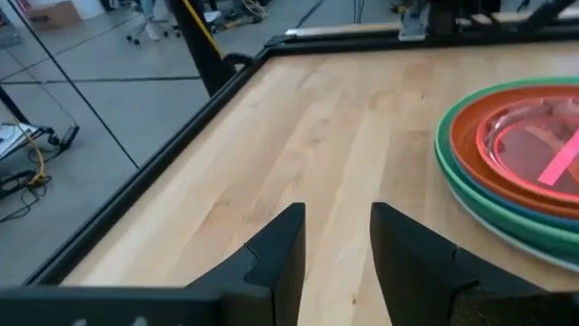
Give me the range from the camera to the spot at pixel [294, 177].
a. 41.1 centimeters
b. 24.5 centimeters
a
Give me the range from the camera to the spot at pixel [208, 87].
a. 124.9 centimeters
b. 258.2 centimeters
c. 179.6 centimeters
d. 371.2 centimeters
c
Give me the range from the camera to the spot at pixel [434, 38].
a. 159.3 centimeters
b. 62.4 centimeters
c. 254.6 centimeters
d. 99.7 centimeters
b
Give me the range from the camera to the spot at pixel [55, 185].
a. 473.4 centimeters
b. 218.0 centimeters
b
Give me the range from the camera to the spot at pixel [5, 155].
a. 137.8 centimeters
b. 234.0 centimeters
b
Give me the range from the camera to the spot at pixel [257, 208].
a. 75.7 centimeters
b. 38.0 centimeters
b
